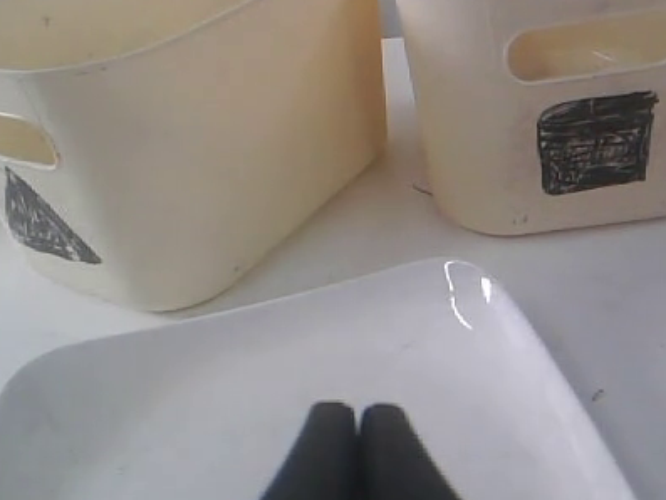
Which is closer: pixel [158, 291], pixel [547, 89]?

pixel [547, 89]

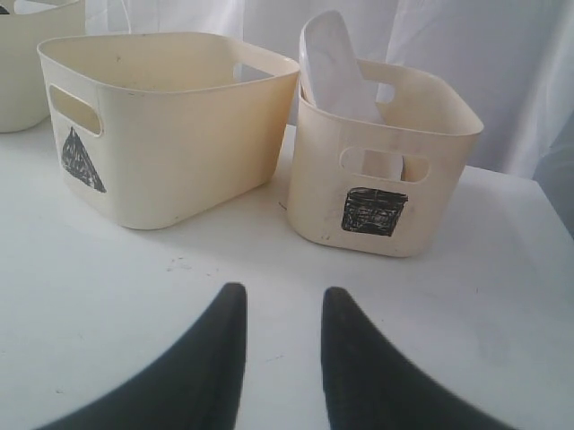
Which is closer: pixel [467, 34], pixel [555, 262]?

pixel [555, 262]

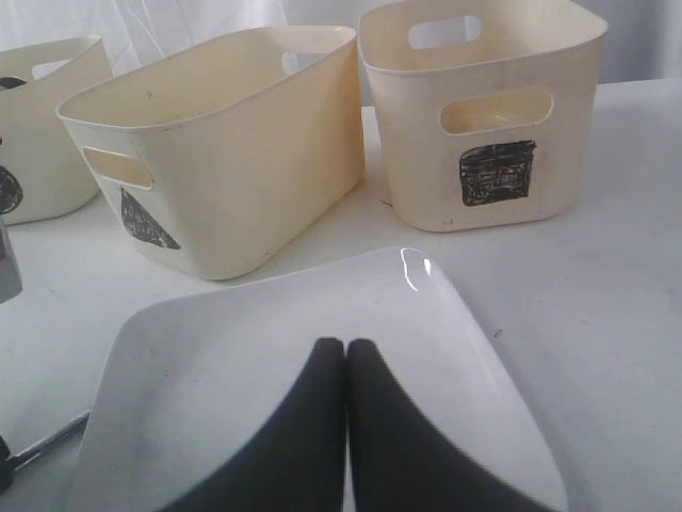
Which is closer: pixel [67, 35], pixel [118, 429]?

pixel [118, 429]

